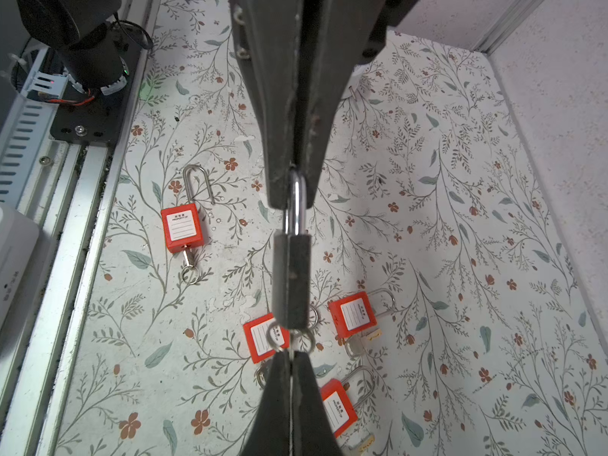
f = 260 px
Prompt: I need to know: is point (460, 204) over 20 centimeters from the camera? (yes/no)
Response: yes

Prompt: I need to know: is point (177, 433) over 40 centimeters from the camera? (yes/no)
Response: no

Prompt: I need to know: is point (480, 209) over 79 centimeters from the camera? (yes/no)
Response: no

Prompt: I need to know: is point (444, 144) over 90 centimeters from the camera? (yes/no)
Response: no

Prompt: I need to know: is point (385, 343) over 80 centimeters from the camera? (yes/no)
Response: no

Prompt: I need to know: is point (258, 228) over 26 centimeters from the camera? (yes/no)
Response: yes

